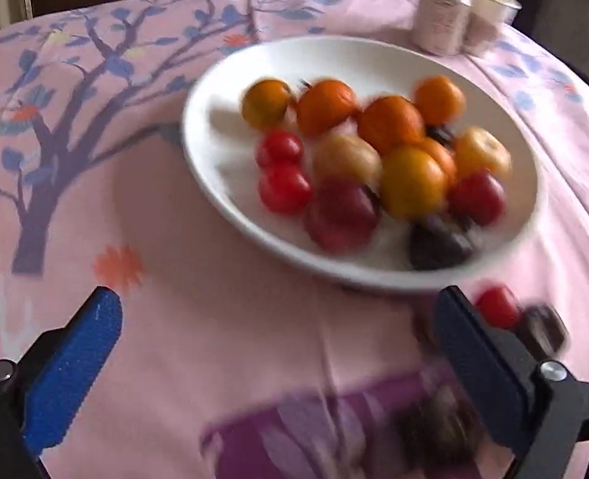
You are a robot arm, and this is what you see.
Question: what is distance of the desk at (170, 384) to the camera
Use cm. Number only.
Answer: 17

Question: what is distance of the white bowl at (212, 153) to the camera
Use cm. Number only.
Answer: 23

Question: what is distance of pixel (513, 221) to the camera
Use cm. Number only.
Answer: 22

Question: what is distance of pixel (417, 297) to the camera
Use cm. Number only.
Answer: 21

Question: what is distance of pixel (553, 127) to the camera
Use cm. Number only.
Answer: 32

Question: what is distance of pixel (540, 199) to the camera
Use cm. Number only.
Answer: 21

